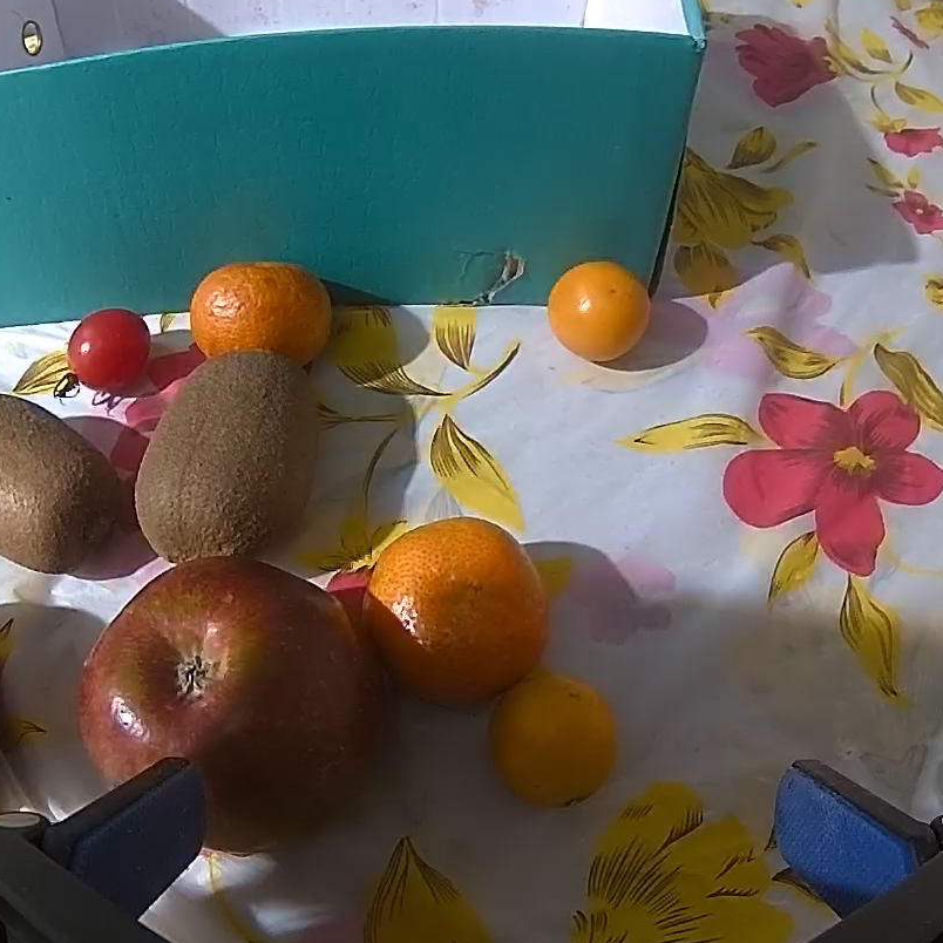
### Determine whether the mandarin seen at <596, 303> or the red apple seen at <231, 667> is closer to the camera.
The red apple

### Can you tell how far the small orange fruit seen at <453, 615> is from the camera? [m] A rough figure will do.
0.20 m

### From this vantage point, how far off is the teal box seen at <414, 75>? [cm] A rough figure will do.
21 cm

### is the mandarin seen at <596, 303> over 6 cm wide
No

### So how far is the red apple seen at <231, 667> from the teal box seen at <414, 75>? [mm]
161 mm

